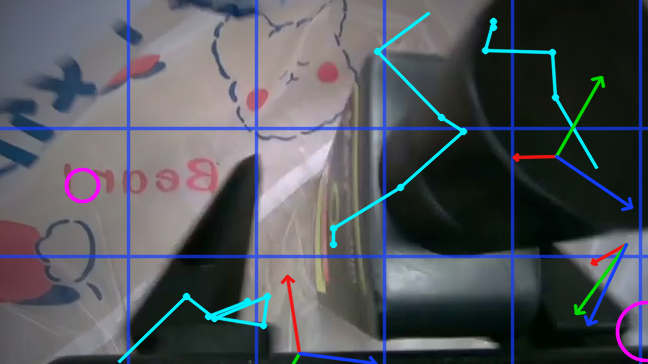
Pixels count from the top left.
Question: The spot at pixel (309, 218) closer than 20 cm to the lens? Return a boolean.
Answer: true

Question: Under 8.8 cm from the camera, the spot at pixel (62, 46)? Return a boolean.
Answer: false

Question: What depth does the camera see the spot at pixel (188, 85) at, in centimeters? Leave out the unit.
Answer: 15.0

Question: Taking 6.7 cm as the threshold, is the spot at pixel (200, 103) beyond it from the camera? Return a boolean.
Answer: true

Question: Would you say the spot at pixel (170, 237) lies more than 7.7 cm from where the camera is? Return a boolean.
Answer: true

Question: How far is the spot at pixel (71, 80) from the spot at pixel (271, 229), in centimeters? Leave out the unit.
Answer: 10.5

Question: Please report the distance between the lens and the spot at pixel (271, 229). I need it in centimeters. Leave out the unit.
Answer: 16.1

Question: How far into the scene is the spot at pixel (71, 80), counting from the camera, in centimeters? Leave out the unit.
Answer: 13.6

